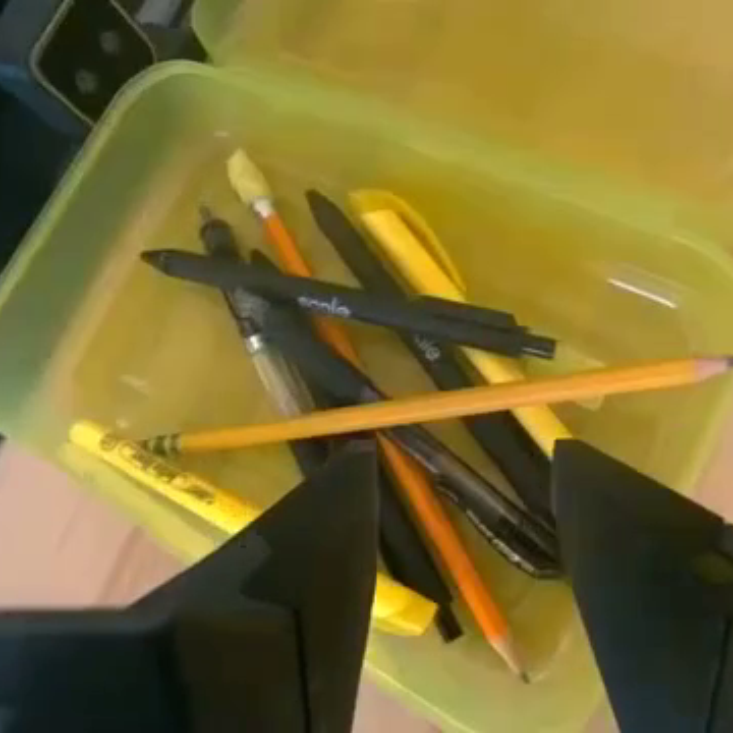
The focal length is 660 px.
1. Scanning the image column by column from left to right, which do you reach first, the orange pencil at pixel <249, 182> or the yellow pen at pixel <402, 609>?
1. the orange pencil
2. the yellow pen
1.
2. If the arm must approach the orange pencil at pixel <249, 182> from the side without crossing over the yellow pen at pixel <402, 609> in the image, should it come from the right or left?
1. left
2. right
1.
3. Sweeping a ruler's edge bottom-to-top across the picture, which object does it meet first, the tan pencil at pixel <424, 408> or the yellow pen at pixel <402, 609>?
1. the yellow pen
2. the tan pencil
1.
